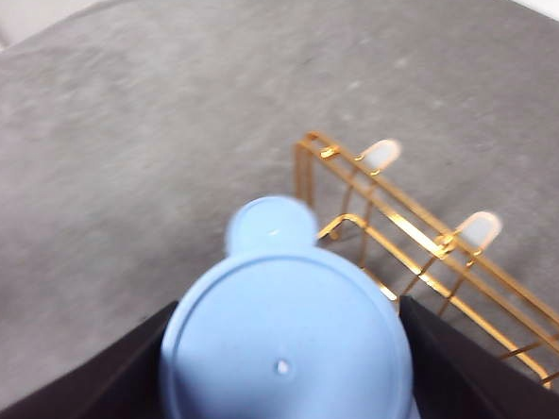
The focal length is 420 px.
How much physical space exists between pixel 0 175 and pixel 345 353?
1.772 ft

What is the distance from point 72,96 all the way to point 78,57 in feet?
0.263

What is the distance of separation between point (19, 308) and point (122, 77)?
31.8 centimetres

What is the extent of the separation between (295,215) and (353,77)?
444 millimetres

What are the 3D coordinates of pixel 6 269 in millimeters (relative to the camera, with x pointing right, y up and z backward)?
(-277, -61, -440)

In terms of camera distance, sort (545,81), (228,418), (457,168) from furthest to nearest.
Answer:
(545,81) → (457,168) → (228,418)

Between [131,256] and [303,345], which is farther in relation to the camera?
[131,256]

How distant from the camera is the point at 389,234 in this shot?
1.376 ft

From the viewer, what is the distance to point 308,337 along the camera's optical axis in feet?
0.311

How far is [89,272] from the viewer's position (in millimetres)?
430

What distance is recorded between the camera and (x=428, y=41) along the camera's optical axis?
1.836 ft

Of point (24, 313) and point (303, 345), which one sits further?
point (24, 313)

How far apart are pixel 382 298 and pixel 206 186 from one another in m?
0.392

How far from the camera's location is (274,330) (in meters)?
0.096

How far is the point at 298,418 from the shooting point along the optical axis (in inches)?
3.58

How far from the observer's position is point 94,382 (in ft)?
0.265

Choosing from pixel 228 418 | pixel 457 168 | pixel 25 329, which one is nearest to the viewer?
pixel 228 418

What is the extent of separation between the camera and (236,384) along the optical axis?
9.4 cm

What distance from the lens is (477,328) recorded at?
36.9cm

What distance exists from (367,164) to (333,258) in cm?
20.6

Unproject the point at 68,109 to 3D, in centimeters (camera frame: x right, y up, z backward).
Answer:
(-27.0, 12.8, -55.4)

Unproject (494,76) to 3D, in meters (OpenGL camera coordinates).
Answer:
(0.261, 0.161, -0.515)

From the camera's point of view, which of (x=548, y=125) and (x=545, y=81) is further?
(x=545, y=81)
